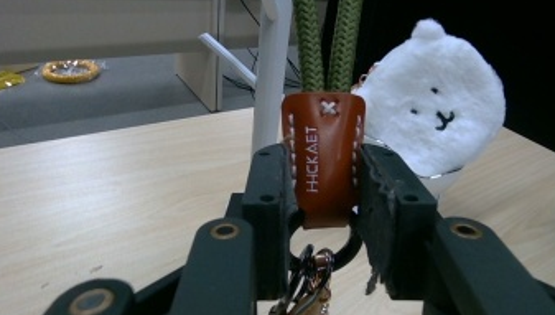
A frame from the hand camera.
[INFO] depth separation the spot at pixel (440, 45) to the spot at pixel (237, 162): 0.11 m
[INFO] estimated 3D distance, the spot at pixel (440, 45) to the spot at pixel (183, 70): 1.94 m
[INFO] measured distance the spot at pixel (499, 89) to the spot at pixel (144, 122): 1.60 m
